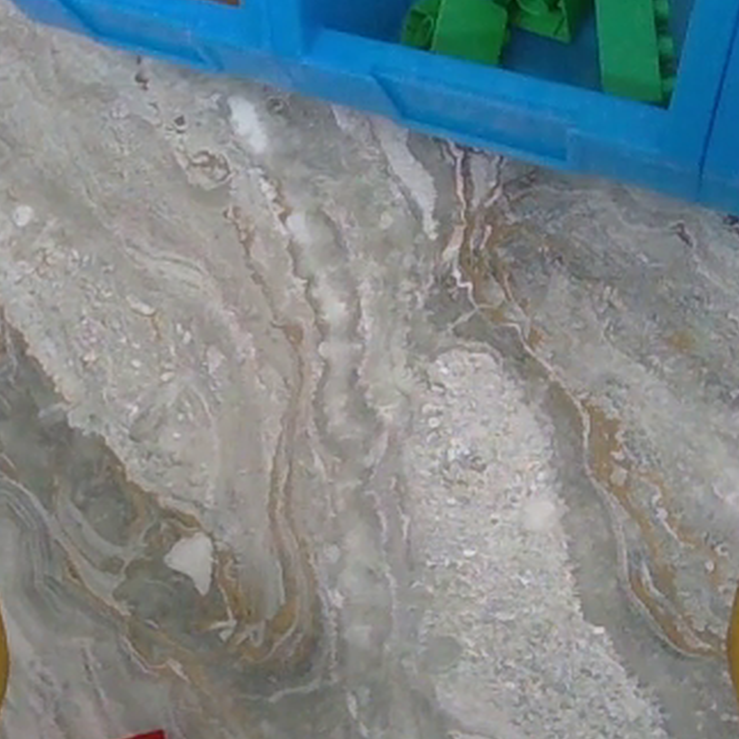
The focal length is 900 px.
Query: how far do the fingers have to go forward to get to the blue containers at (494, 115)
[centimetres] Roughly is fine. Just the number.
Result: 22
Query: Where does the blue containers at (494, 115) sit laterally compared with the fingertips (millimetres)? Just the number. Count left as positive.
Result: -45
